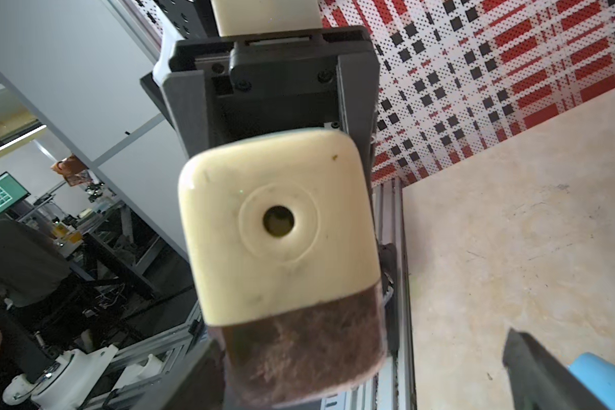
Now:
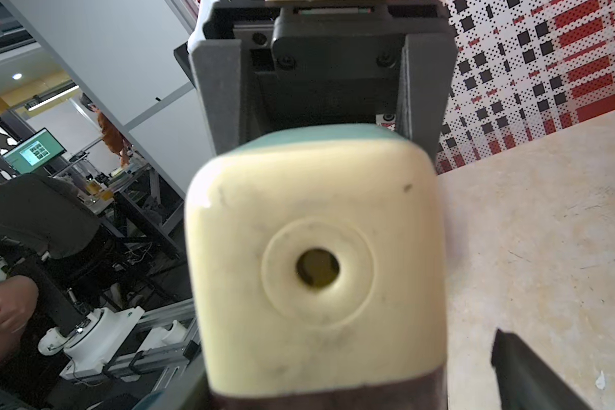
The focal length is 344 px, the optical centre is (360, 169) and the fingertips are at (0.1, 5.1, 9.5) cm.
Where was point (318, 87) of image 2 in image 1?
[271, 103]
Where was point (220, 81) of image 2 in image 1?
[189, 104]
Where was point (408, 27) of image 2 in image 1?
[339, 50]
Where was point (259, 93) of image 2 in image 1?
[221, 113]
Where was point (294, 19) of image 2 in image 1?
[246, 50]
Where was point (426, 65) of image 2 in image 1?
[356, 78]
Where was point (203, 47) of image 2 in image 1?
[171, 79]
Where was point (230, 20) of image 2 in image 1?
[191, 54]
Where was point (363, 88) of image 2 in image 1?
[310, 101]
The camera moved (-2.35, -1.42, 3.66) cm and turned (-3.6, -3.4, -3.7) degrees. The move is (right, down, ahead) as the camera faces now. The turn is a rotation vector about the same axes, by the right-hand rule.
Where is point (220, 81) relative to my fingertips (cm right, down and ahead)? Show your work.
Match in image 1: (189, 104)
Lens distortion: small
Corrected for the turn = (189, 104) rotated by (3.6, 3.4, 3.7) degrees = (217, 73)
Disparity in y = 73 - 81 = -8 px, too small to triangulate
Depth ≈ 12.6 cm
Right of the camera ≈ -5.2 cm
Down from the camera ≈ -3.0 cm
Offset = (right, down, depth) - fingertips = (-5.2, -3.0, 12.6) - (0.1, 5.1, 9.5) = (-5.3, -8.1, 3.1) cm
Is that point where the fingertips would close? no
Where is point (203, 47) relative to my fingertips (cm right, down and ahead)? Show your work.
Match in image 1: (171, 79)
Lens distortion: small, but non-square pixels can throw off triangulation
Depth ≈ 12.7 cm
Right of the camera ≈ -5.8 cm
Down from the camera ≈ -4.2 cm
Offset = (right, down, depth) - fingertips = (-5.8, -4.2, 12.7) - (0.1, 5.1, 9.5) = (-5.9, -9.3, 3.2) cm
Is that point where the fingertips would close? no
